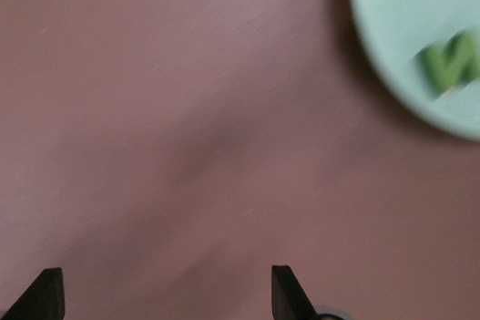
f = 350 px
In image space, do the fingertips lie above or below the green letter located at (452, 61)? The fingertips appear below the green letter located at (452, 61) in the photo.
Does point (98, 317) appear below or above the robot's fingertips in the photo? Point (98, 317) appears below the robot's fingertips in the photo.
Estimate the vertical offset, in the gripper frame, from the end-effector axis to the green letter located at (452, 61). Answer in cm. Shift 10 centimeters up.
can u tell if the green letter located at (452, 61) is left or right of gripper Right, that's it.
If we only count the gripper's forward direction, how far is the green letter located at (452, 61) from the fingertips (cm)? It's 6 centimeters.
